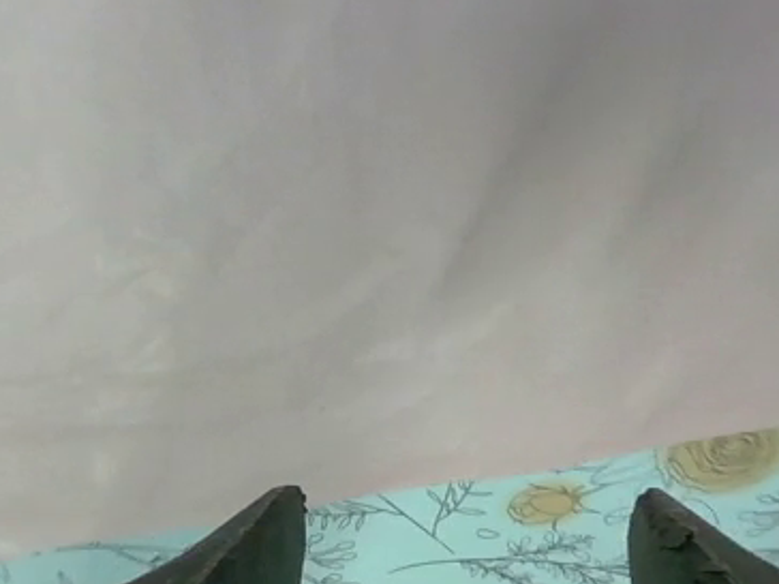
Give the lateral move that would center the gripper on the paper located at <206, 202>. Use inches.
Left 2 in.
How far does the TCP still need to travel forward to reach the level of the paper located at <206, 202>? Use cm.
Approximately 6 cm.
